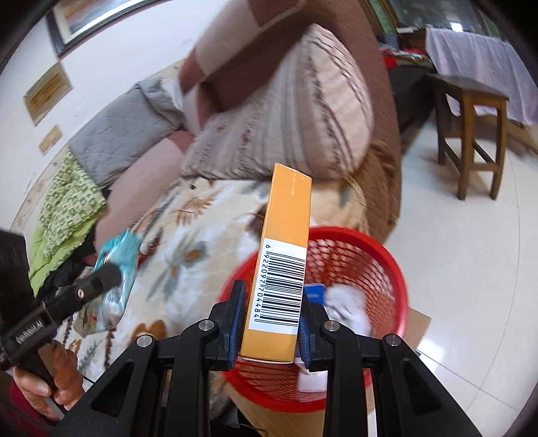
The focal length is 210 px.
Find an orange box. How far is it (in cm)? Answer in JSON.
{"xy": [284, 255], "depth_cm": 9.8}
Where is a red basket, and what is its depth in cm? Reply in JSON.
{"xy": [387, 255], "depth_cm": 18.0}
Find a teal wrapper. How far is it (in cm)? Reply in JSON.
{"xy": [119, 262], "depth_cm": 13.3}
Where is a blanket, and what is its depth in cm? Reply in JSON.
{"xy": [188, 249], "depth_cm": 37.9}
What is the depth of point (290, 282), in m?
0.094
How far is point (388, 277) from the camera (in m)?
0.174
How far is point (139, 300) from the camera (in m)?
0.339
